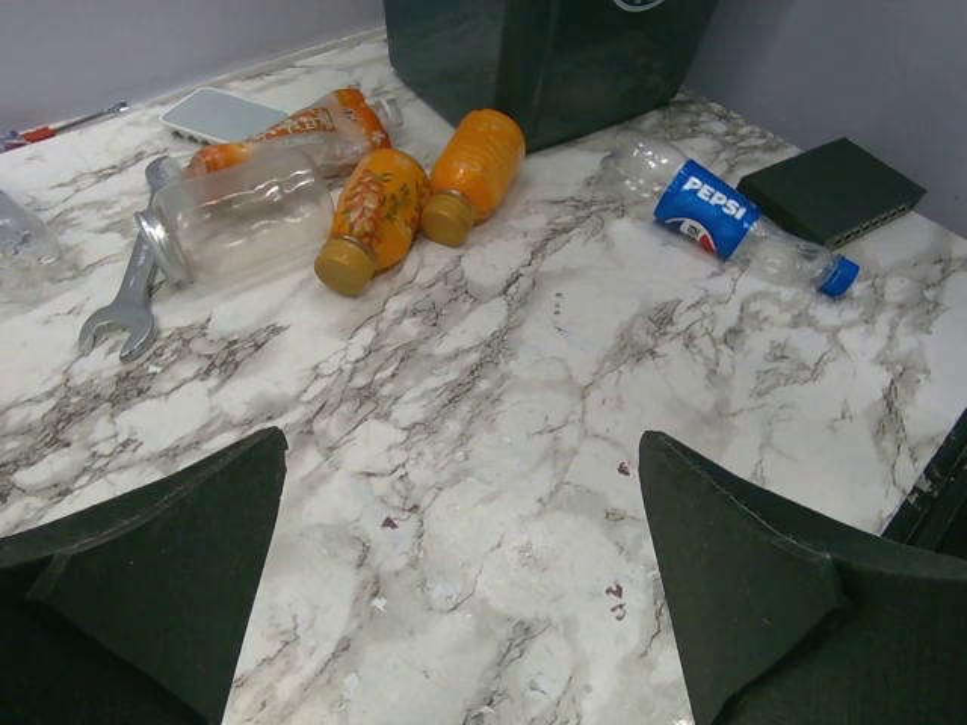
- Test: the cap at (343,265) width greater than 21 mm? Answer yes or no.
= yes
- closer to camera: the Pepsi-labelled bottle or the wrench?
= wrench
